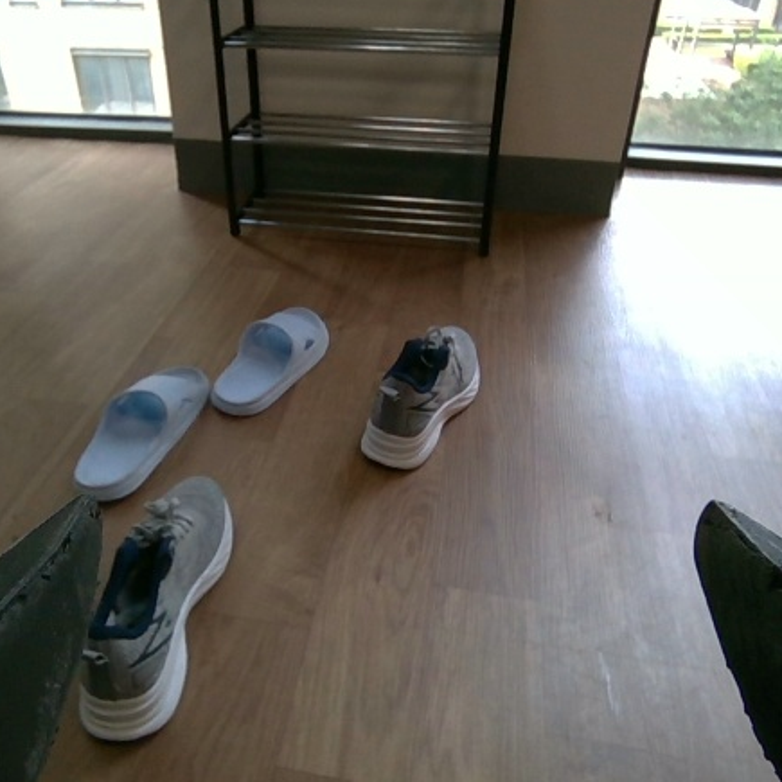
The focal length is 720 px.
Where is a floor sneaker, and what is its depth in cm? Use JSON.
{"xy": [173, 556], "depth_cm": 62.5}
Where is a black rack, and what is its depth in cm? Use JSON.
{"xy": [385, 214], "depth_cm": 151.6}
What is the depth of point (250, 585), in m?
0.714
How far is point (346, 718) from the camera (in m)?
0.601
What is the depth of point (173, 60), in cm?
145.2
